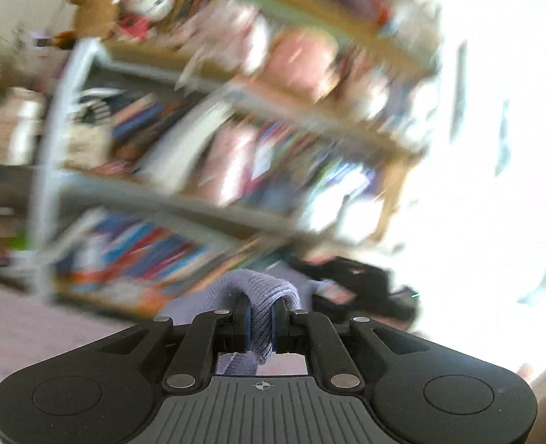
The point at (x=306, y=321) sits 0.094 m from the camera.
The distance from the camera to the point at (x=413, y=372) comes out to 0.057 m.
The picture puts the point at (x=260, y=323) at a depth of 0.113 m.
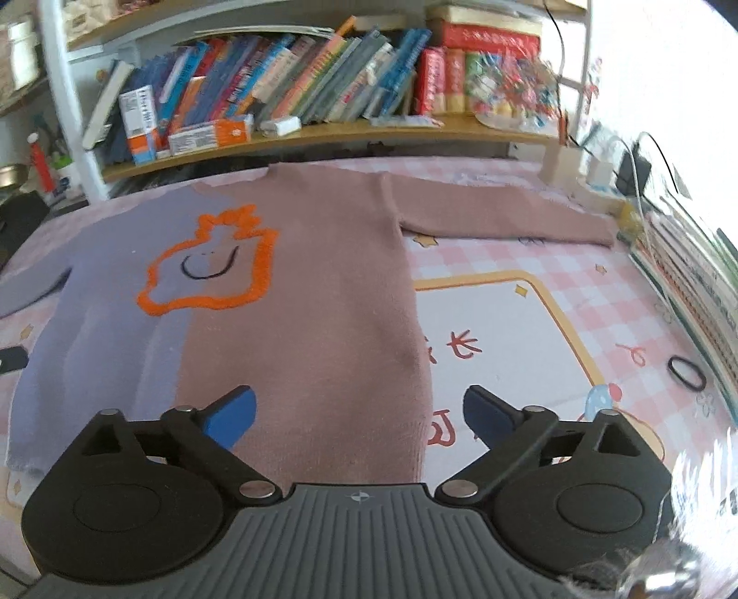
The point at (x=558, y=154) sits 0.415 m from the camera.
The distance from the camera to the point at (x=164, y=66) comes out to 0.424 m.
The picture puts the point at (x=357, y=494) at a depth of 0.055 m.
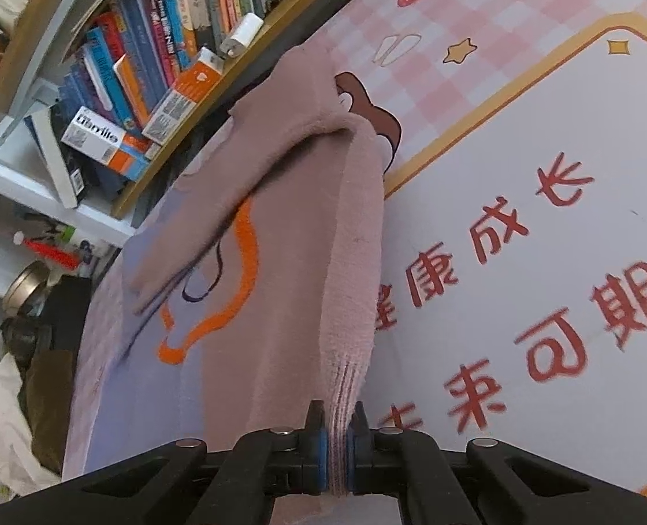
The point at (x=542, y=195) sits 0.166 m from the camera.
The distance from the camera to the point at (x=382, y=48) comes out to 0.325 m.
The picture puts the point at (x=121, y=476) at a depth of 0.069 m.
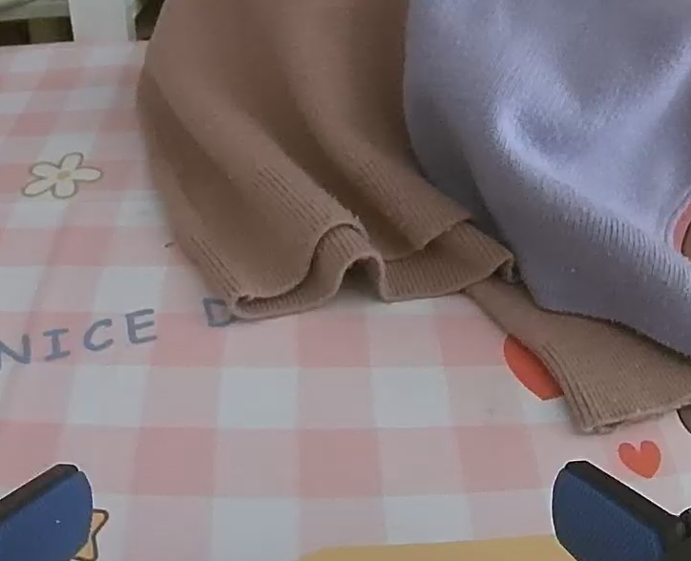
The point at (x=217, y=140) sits 0.290 m from the camera.
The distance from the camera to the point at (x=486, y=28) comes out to 0.266 m.
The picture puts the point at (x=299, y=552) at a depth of 0.195 m.
